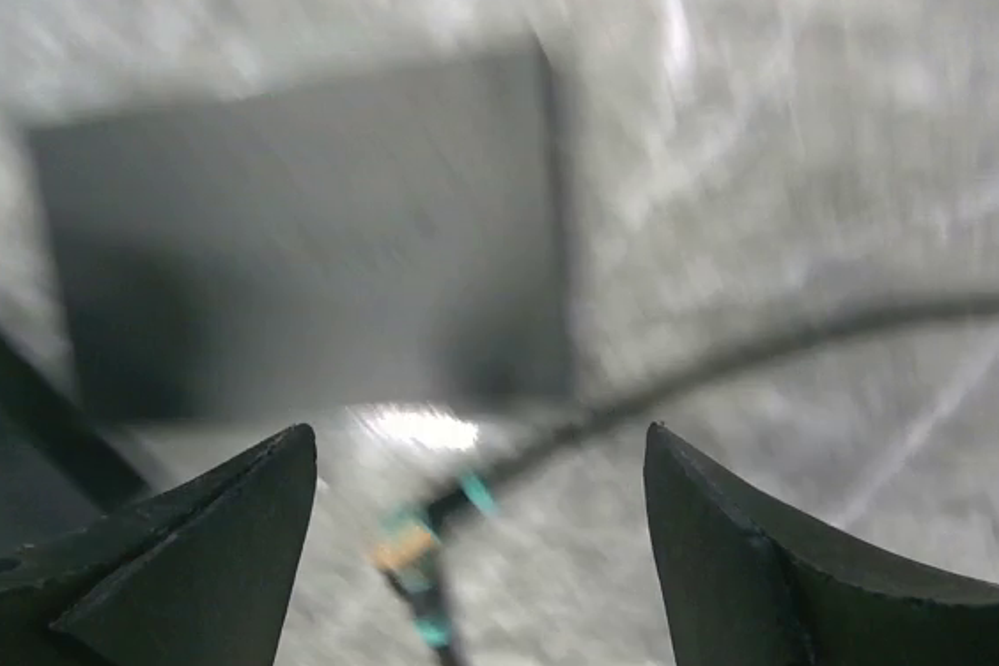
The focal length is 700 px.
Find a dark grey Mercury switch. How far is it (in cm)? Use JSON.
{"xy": [339, 240], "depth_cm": 19.8}
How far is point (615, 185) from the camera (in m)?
0.207
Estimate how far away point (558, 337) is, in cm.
19.3
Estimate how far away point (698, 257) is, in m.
0.207
